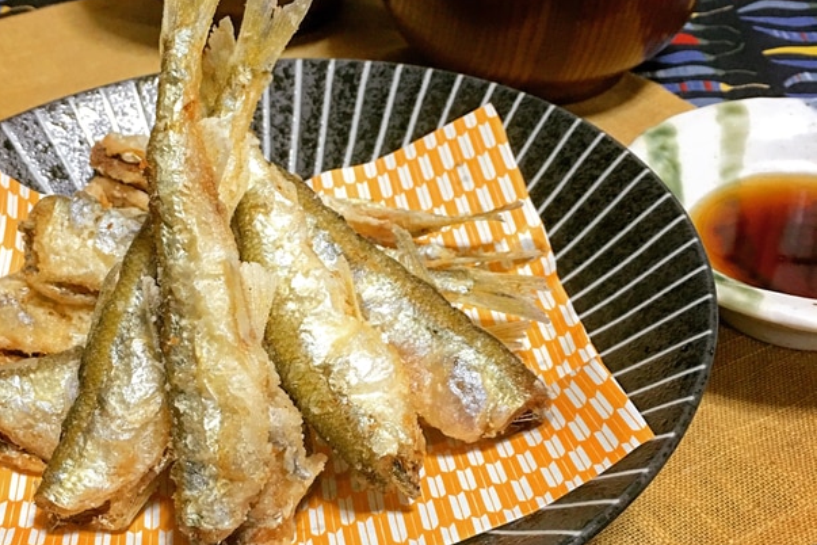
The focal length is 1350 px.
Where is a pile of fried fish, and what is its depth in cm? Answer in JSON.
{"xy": [226, 316], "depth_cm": 31.3}
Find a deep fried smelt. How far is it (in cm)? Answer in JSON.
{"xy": [203, 279], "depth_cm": 31.6}
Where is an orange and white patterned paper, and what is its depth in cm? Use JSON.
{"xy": [340, 514], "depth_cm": 30.8}
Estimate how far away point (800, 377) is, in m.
0.34
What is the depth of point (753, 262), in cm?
36.9
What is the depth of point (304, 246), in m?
0.34
